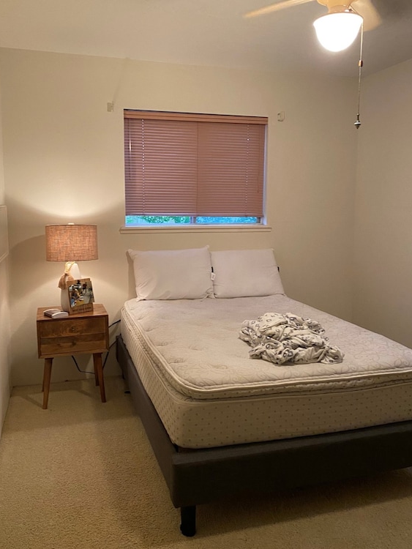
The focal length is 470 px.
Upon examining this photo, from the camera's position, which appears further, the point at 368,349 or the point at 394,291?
the point at 394,291

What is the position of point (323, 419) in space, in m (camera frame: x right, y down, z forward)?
(0.51, 0.63, 2.04)

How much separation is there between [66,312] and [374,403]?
2.04 meters

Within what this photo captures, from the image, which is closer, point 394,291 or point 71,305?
point 71,305

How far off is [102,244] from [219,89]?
1559 mm

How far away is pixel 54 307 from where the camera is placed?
350 cm

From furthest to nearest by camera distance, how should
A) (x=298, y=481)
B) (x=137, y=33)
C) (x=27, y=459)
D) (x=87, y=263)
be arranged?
(x=87, y=263)
(x=137, y=33)
(x=27, y=459)
(x=298, y=481)

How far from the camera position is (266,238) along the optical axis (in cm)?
401

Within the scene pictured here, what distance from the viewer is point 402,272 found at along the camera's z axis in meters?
3.70

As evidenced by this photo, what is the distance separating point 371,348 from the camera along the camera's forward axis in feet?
7.70

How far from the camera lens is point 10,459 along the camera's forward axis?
98.0 inches

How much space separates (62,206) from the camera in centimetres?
348

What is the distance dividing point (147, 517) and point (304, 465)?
0.71m

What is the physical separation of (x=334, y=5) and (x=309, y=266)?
7.92ft

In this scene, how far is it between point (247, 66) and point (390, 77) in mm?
1151

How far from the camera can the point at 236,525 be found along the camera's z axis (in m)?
1.99

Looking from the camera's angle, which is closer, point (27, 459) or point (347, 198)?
point (27, 459)

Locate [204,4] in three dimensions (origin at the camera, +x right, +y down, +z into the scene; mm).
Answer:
(-8, -1467, 2503)

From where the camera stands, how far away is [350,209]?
4208mm

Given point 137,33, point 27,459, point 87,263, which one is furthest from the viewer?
point 87,263

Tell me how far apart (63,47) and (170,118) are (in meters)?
0.92

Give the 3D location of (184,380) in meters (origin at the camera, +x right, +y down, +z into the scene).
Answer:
(-0.09, 0.44, 1.96)

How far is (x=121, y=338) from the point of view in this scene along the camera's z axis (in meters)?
3.51
